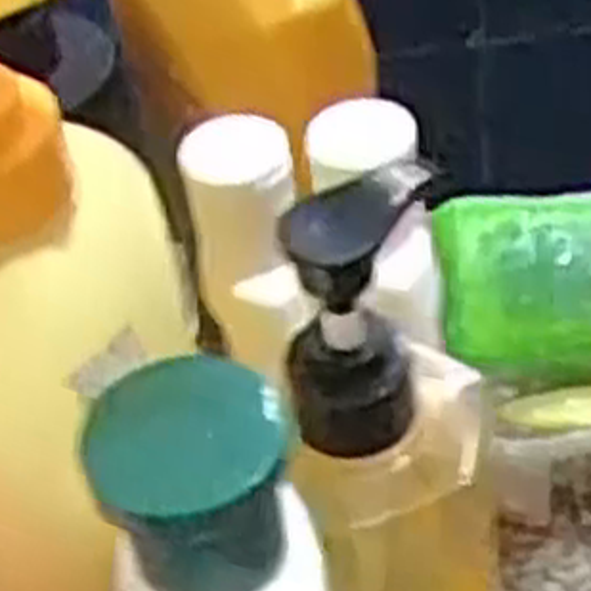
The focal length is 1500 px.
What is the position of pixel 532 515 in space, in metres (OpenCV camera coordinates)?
(0.082, 0.076, 0.512)

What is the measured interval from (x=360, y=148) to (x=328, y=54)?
0.177 ft

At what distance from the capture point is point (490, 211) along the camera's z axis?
510mm

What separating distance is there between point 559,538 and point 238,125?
20.5 centimetres

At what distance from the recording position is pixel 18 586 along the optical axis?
337 millimetres

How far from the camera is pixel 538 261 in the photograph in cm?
49.9

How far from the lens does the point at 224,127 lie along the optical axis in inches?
15.30

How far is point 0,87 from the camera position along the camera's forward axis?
1.033ft

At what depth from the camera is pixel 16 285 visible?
0.317 meters

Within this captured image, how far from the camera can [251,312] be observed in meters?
0.396

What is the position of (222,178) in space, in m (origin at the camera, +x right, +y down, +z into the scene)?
(-0.018, -0.029, 0.378)

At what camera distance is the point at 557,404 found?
493 millimetres

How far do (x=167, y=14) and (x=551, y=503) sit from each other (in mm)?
216

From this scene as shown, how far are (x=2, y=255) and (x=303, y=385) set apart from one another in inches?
2.84

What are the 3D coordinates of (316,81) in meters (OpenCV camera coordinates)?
(0.006, -0.060, 0.429)

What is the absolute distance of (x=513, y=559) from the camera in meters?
0.507
